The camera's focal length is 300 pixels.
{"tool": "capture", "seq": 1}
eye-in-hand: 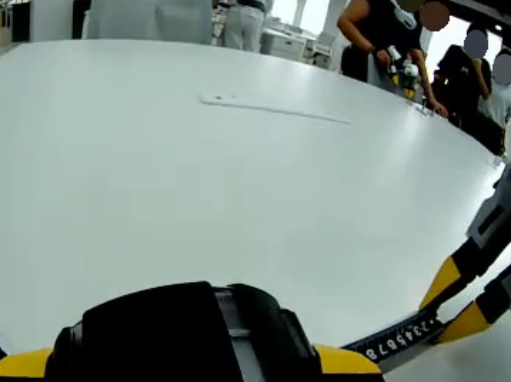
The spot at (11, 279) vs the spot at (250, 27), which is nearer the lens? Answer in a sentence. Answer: The spot at (11, 279) is closest.
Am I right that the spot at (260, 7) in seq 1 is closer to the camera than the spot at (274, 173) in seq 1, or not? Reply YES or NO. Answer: NO
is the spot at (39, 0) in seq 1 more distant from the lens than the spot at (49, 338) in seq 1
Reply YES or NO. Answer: YES
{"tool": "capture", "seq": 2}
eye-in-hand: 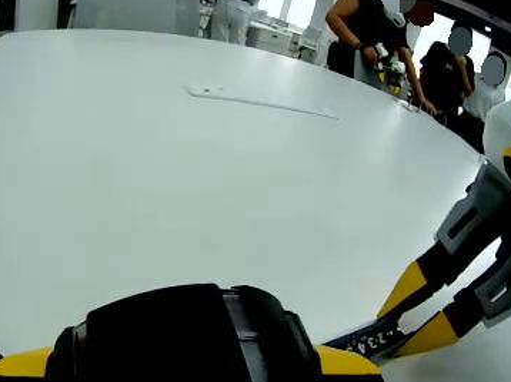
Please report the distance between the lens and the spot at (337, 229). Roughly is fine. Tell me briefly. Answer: Estimated at 27 cm.
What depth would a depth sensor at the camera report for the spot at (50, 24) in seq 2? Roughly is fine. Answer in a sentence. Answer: The depth is 309 cm.
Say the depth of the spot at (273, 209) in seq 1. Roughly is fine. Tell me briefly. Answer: Around 26 cm.
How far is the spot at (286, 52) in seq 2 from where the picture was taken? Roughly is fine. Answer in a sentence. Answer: The camera is 343 cm from the spot at (286, 52) in seq 2.
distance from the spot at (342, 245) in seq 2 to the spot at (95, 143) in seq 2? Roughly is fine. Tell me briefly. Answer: Somewhere around 25 cm.
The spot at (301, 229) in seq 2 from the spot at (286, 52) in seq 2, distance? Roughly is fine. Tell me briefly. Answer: Estimated: 363 cm.
